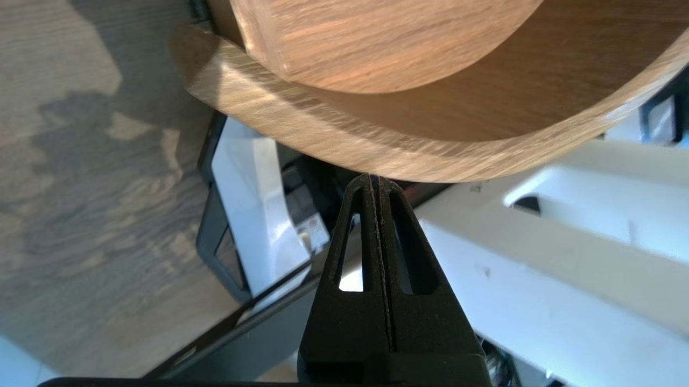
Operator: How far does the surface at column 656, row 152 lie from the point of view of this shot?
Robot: 24.5 centimetres
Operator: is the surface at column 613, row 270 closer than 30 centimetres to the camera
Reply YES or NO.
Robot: YES
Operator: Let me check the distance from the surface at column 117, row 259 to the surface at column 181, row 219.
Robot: 15.2 centimetres
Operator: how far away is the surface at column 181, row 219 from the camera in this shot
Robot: 74.2 centimetres
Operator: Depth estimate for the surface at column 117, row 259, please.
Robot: 72.0 centimetres
